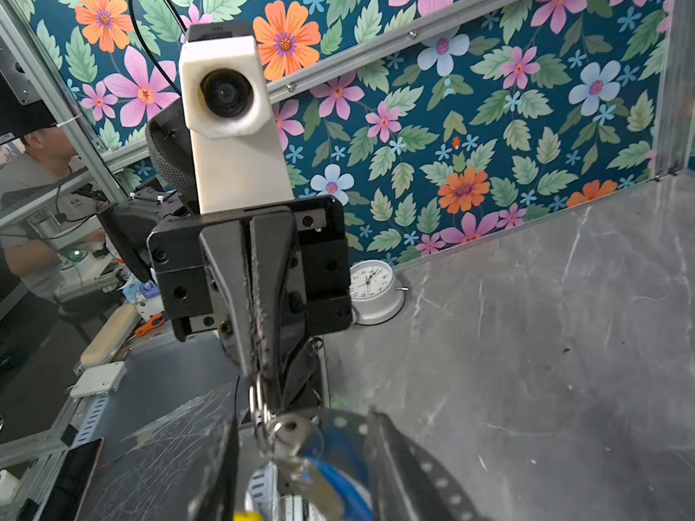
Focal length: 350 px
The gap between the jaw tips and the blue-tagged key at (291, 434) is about 0.3 centimeters.
